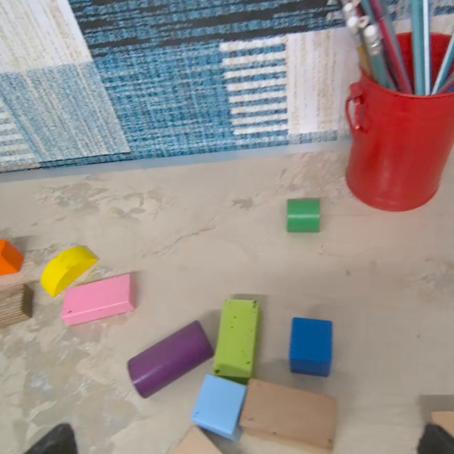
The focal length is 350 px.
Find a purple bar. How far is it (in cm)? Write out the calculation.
Location: (176, 355)
Edge pixels: (132, 382), (206, 337)
Size in the image = √((206 - 132)² + (382 - 337)²) = 87 px
Physical size ≈ 6.0 cm
Distance from the camera = focal length × physical size / size in the image = 350 × 6.0 / 87 = 24.1 cm
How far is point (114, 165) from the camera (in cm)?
43.7
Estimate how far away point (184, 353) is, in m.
0.258
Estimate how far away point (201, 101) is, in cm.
41.5
